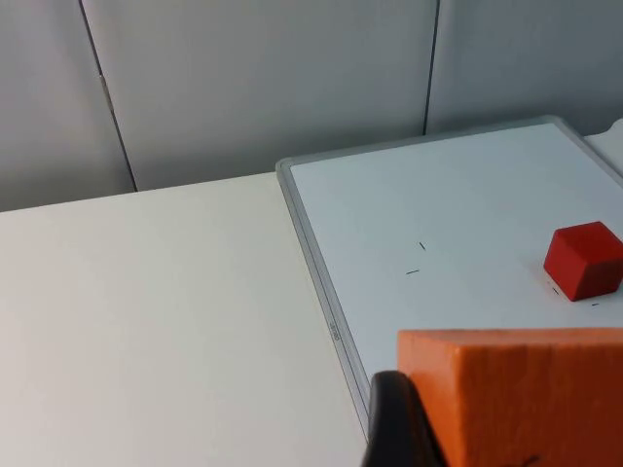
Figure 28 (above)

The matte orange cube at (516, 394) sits 9 cm from the camera.
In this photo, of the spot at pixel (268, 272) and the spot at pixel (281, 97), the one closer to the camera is the spot at pixel (268, 272).
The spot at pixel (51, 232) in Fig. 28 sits 70 cm from the camera.
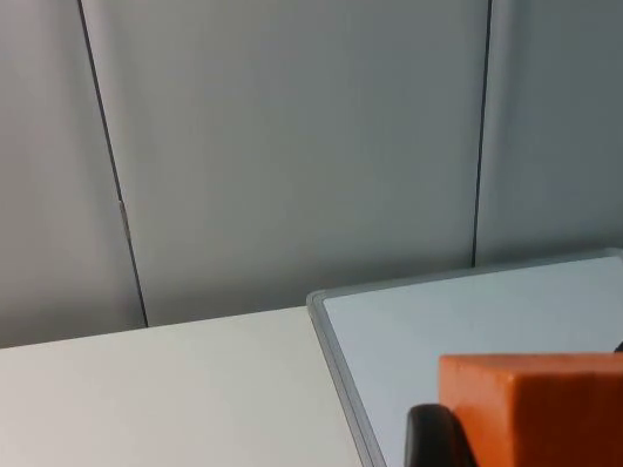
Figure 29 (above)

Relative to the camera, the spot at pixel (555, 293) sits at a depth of 80 cm.
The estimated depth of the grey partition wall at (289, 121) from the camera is 77 cm.
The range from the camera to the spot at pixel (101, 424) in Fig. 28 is 50 cm.
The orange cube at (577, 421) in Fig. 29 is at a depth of 9 cm.
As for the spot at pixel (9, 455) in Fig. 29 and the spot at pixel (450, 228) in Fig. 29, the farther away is the spot at pixel (450, 228) in Fig. 29.
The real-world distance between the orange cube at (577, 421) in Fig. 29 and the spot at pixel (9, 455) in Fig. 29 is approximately 64 cm.
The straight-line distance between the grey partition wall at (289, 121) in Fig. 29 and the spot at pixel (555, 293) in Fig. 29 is 35 cm.
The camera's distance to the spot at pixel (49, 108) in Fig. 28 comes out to 72 cm.
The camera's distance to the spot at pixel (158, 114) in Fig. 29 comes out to 75 cm.
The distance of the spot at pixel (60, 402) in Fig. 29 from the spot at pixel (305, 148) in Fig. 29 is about 36 cm.
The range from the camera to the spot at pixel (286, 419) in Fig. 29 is 65 cm.
